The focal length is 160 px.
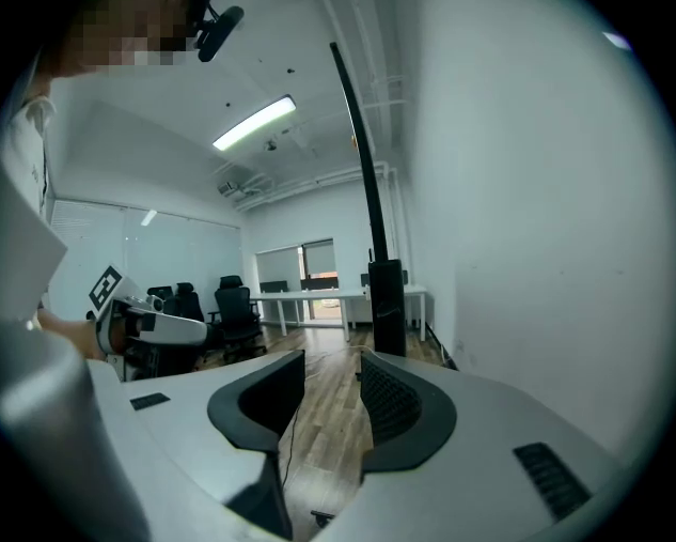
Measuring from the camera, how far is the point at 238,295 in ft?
6.829

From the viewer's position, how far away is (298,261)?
3193mm

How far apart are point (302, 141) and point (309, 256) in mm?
2089

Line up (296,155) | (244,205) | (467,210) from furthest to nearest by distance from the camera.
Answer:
(244,205) → (296,155) → (467,210)

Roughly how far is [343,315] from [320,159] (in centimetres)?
291.9

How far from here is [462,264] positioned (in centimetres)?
117.0

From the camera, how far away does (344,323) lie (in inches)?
102.75

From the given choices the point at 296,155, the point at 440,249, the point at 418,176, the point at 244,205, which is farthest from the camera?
the point at 244,205

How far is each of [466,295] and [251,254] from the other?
12.893 ft

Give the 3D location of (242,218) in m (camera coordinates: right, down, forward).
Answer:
(-2.204, -1.214, 3.330)

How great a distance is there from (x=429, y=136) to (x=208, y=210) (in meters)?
3.641

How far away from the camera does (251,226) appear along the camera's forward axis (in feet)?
11.273

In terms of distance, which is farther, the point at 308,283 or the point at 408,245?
the point at 308,283

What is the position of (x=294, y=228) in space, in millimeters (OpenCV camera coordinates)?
(-884, -864, 3138)

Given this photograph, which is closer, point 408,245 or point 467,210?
point 467,210

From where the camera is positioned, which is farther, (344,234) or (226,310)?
(344,234)

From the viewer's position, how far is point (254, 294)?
10.887 feet

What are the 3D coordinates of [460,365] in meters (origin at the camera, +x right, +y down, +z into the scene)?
(1.121, 0.861, 1.141)

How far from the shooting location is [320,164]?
2752 mm

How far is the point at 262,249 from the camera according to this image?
339.5 centimetres

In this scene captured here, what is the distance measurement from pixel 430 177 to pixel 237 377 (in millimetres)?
2176

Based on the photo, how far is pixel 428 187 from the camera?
170.2cm

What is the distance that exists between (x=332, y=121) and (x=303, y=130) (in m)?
0.487
